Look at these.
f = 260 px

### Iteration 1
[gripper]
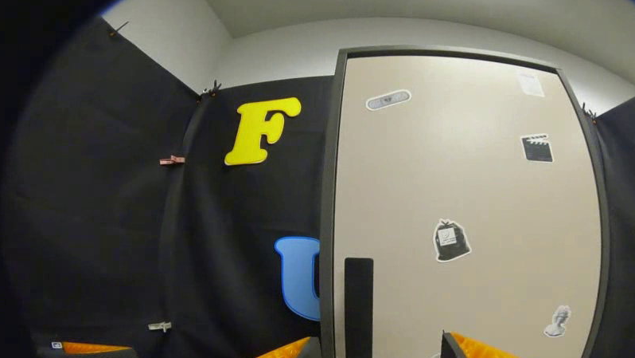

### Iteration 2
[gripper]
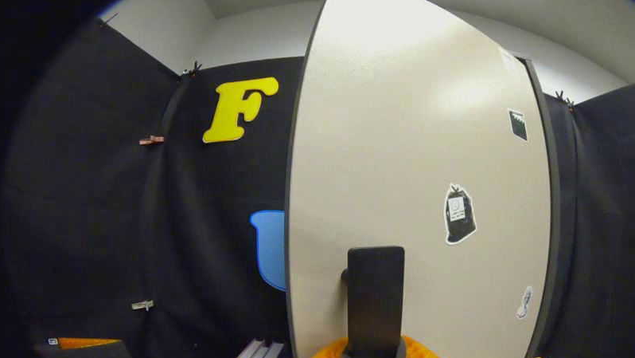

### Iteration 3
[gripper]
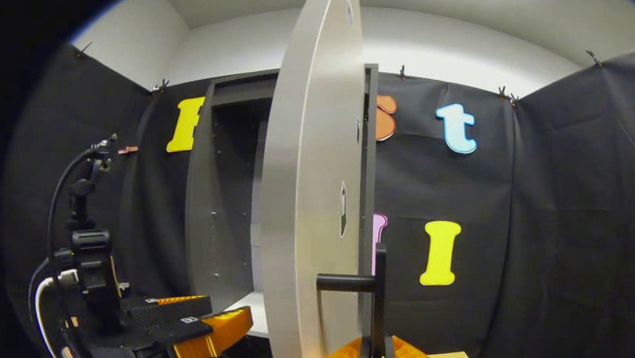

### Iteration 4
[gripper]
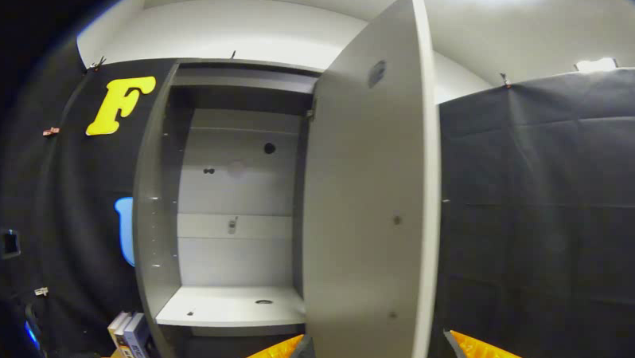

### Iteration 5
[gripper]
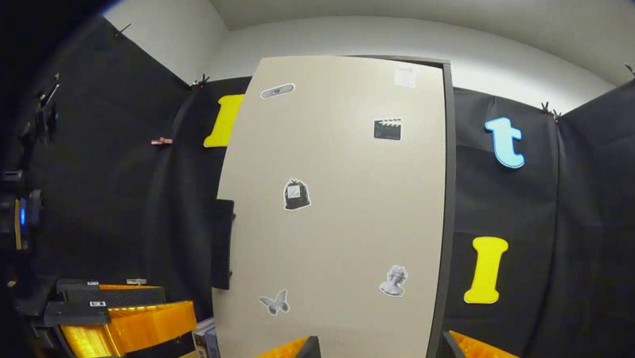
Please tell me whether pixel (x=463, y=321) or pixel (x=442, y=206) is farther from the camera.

Pixel (x=463, y=321).

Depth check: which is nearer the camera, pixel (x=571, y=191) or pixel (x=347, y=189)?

Pixel (x=347, y=189).

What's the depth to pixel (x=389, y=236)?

11.4 inches.

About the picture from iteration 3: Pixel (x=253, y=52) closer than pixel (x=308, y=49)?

No.

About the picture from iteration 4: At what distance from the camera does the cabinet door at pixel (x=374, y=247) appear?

9.3 inches.

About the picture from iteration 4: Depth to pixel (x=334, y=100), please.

16.9 inches.

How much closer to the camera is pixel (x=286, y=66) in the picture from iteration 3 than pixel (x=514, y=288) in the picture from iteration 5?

20.6 inches.

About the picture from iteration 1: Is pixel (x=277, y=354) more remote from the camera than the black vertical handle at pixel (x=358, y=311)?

No.

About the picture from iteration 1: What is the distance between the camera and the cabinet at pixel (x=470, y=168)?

9.4 inches.

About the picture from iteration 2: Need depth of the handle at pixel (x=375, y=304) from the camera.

4.5 inches.

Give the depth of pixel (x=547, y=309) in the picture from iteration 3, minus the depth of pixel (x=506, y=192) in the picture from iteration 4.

-11.4 inches.

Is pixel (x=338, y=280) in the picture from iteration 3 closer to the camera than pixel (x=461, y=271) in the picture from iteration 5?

Yes.

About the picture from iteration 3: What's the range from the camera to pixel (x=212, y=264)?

21.2 inches.

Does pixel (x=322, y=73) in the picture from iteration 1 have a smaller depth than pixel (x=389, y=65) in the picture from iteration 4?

No.

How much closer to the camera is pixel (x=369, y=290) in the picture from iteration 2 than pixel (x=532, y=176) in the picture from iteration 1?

3.6 inches.

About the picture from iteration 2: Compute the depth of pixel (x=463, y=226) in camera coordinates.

6.9 inches.

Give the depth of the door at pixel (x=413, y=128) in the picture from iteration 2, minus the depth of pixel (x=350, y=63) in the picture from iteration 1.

-6.9 inches.

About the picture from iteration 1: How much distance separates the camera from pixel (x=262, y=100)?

41.4 inches.

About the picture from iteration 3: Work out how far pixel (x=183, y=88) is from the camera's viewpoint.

45.2 inches.

